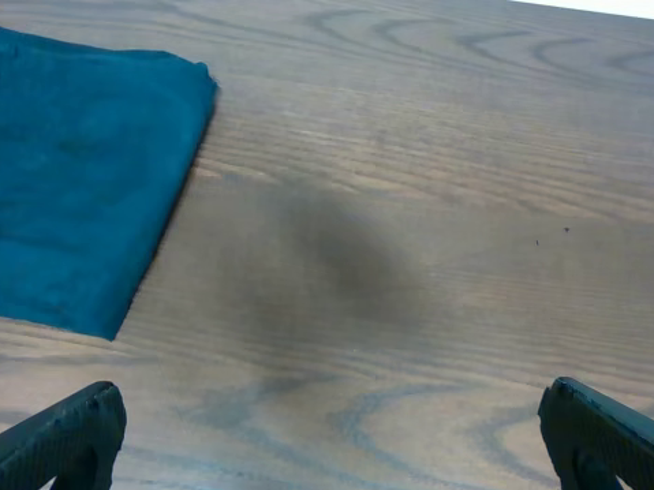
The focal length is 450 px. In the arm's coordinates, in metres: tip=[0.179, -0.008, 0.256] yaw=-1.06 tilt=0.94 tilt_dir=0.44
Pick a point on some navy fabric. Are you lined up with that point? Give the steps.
Navy fabric: at (41, 168)
Spot straight below the gripper: (295, 456)
Gap right in the image: about -0.237 m
Gap up in the image: about 0.226 m
Image right, in the arm's axes = (cos(yaw), sin(yaw)) = (cos(-1.06), sin(-1.06)) = (0.489, -0.872)
Image up, in the arm's axes = (-sin(yaw), cos(yaw)) = (0.872, 0.489)
Move = gap right * image right + gap up * image up = -0.237 * (0.489, -0.872) + 0.226 * (0.872, 0.489) = (0.081, 0.317) m
New position = tip + move = (0.179, -0.008) + (0.081, 0.317) = (0.260, 0.309) m
Length of the move = sqrt(0.081^2 + 0.317^2) = 0.327 m
Lined up (within 0.02 m)? 0.327 >= 0.02, so no
